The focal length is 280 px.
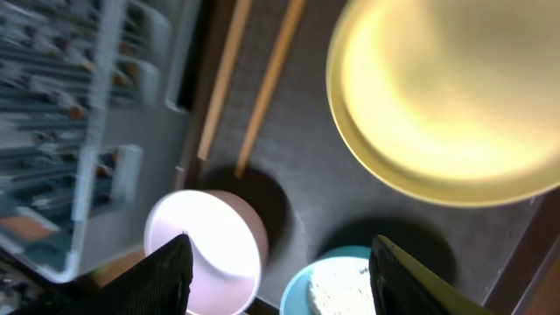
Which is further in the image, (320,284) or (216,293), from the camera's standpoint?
(216,293)

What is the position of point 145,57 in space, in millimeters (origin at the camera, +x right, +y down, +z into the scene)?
(-103, -78, 222)

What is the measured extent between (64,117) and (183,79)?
185 mm

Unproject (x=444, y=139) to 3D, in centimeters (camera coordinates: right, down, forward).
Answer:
(12.6, -1.2, 21.2)

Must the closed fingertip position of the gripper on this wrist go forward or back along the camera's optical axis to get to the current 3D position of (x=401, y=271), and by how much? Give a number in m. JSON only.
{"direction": "back", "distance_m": 0.023}

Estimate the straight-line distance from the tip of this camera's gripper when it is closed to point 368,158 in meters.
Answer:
0.151

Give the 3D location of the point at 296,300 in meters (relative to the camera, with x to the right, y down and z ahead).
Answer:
(0.016, 0.127, 0.248)

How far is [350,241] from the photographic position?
0.814ft

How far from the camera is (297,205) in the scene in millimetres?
260

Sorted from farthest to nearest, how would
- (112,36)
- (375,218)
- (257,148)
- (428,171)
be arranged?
(257,148), (375,218), (428,171), (112,36)

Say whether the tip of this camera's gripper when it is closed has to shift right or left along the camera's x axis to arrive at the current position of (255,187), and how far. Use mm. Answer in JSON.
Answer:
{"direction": "left", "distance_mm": 21}

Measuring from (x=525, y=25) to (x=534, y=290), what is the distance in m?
0.188

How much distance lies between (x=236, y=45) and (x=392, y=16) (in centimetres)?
13.3

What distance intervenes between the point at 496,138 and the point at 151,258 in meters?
0.231

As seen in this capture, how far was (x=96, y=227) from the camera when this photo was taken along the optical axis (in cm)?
23.8

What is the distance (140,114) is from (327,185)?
0.556 ft

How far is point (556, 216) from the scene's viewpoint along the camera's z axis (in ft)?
0.647

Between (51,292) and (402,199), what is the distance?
444 millimetres

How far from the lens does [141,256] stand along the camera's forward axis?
1.120ft

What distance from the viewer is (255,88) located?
26.1cm

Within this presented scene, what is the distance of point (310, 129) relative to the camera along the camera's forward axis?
0.814ft

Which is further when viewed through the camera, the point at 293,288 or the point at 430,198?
the point at 293,288

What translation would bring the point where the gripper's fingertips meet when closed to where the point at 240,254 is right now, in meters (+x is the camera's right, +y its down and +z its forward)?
(-0.037, 0.064, 0.190)

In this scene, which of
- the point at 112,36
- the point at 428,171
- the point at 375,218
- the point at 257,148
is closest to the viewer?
the point at 112,36

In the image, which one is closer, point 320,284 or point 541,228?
point 541,228

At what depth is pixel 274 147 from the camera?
0.261 m

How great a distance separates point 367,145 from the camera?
228 millimetres
